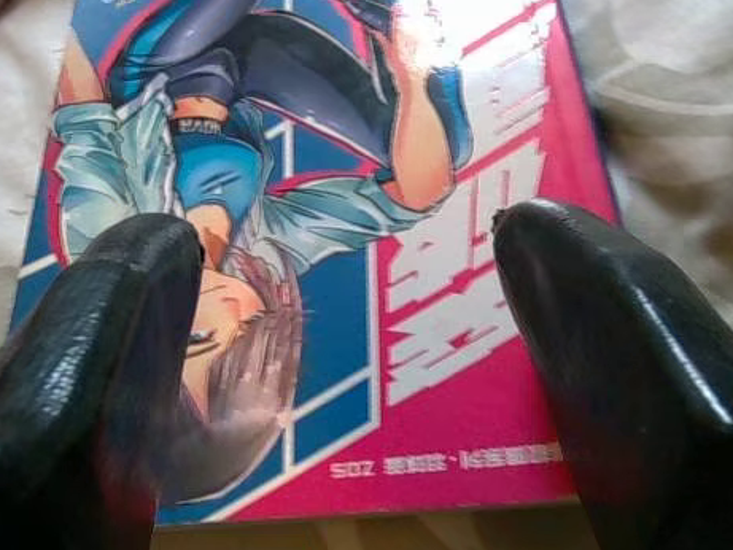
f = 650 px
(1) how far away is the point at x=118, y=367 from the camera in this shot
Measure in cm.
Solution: 6.3 cm
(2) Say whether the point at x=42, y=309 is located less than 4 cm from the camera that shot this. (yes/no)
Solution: no
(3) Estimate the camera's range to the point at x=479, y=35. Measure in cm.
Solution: 16.0 cm
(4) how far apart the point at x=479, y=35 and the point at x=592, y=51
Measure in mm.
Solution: 28 mm
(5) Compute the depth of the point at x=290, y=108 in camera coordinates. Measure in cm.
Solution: 17.1 cm
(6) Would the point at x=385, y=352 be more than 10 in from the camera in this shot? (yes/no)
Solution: no
